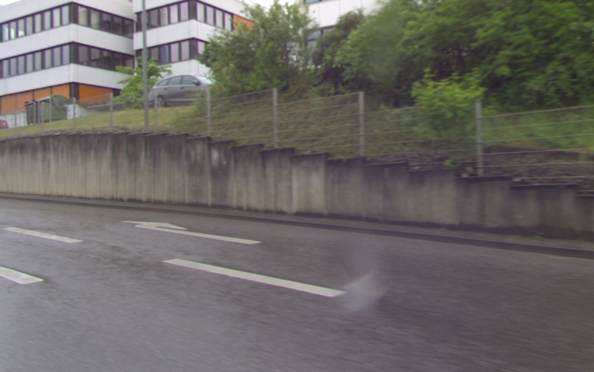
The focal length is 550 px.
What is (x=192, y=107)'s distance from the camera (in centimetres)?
1741

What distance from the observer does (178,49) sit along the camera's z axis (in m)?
45.9

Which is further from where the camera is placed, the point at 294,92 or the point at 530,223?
the point at 294,92

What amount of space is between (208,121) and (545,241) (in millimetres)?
10425

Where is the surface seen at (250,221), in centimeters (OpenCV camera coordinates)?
(-100, 73, 1219)

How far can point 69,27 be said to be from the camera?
148 feet

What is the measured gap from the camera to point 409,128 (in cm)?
1167

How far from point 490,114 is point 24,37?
4929 centimetres

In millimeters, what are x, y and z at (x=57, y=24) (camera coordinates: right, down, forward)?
(-19856, -13076, 46799)

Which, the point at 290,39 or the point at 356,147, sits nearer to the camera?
the point at 356,147

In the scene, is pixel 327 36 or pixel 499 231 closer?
pixel 499 231

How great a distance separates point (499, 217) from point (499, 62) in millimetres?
4611

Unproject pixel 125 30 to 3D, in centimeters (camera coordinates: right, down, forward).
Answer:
(-1559, -1374, 5093)

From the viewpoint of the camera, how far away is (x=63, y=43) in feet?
150

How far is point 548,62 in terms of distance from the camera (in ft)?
36.1

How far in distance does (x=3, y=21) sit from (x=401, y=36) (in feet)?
159

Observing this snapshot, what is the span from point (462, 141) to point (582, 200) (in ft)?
8.04

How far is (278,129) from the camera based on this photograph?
13.5 m

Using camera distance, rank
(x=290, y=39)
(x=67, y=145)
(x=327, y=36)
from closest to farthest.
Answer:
(x=327, y=36) → (x=290, y=39) → (x=67, y=145)

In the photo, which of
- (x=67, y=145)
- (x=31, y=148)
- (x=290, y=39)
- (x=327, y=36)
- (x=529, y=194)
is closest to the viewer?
(x=529, y=194)

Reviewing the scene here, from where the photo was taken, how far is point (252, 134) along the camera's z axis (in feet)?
45.1

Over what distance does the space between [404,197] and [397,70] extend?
3.71 meters

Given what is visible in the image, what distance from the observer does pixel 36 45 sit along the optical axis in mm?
47507
